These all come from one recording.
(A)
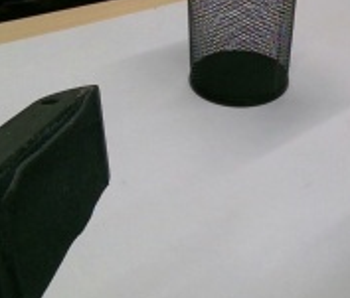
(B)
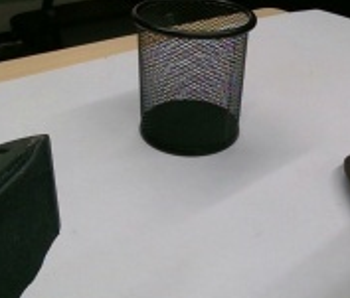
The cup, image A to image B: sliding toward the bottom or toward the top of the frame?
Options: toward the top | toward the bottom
toward the bottom

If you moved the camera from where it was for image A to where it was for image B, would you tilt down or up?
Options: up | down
up

